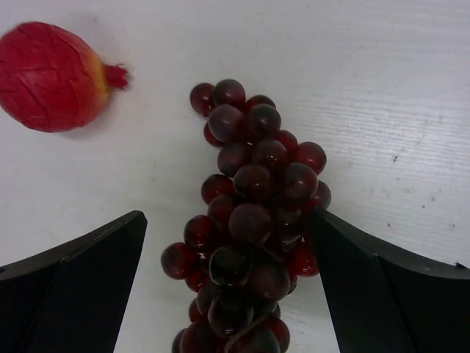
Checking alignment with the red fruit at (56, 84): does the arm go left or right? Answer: left
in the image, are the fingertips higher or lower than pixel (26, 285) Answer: higher
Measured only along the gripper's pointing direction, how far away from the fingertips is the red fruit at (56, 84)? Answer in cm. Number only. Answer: 6.9
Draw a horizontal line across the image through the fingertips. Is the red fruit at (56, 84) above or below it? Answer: above
